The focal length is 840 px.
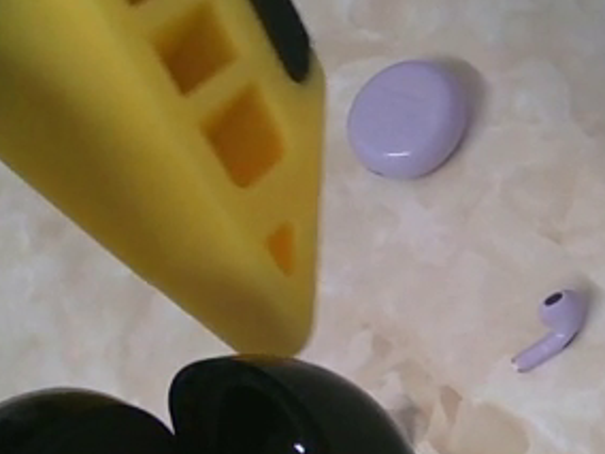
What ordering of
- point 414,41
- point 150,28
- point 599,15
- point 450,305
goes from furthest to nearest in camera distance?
point 414,41 > point 599,15 > point 450,305 > point 150,28

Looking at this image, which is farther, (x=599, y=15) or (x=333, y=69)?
(x=333, y=69)

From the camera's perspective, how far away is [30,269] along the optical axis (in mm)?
438

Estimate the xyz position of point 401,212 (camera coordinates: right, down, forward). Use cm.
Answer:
(4.0, -0.6, 33.5)

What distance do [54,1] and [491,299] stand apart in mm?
231

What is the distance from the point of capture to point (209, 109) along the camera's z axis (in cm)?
10.0

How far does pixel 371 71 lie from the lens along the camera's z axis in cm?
37.5

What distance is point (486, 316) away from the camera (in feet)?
0.972

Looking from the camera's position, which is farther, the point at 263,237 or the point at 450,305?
the point at 450,305

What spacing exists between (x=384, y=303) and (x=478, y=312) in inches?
1.54

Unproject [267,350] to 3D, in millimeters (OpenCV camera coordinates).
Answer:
(-5, 17, 113)

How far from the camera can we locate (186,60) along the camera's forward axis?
10.2 centimetres

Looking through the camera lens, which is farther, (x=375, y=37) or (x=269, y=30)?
(x=375, y=37)

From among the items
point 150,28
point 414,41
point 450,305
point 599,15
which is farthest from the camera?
point 414,41

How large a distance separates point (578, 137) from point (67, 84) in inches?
9.64

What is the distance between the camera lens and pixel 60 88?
0.334 feet

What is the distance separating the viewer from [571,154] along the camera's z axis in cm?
30.6

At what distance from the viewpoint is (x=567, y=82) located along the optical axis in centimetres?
32.1

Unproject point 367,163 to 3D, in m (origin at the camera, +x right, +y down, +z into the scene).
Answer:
(0.027, -0.025, 0.337)

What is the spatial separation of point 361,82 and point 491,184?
0.087 m

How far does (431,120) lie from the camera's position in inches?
12.70

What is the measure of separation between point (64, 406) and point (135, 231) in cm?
2.7

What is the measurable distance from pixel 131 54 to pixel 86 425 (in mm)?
40
